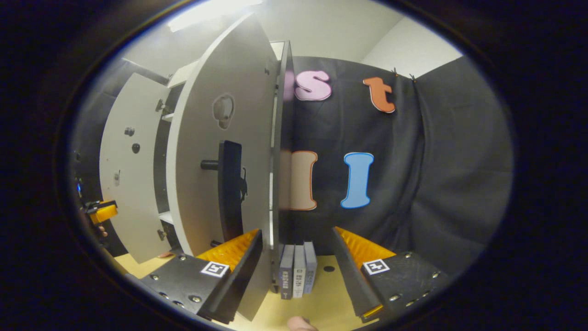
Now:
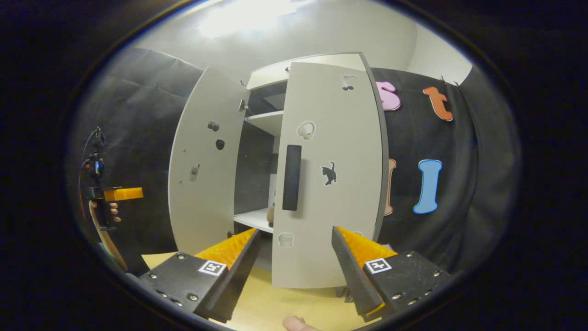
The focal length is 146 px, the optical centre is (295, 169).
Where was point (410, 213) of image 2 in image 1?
[337, 207]
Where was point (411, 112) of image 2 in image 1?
[343, 103]
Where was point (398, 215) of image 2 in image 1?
[322, 210]
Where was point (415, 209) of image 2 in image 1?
[343, 204]
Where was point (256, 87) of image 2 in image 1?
[176, 84]
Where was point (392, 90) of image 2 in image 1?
[325, 79]
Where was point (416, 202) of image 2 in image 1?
[344, 197]
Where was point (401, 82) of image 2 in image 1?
[339, 72]
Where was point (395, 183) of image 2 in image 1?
[315, 177]
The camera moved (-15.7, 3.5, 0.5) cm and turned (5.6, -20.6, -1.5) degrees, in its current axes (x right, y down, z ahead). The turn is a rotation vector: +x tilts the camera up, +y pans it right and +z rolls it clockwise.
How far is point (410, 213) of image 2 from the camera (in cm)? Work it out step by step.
In image 1: (337, 207)
Lens distortion: too large to triangulate
Depth: about 55.1 cm
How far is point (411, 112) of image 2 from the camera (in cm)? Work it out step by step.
In image 1: (343, 103)
Lens distortion: too large to triangulate
Depth: about 54.7 cm
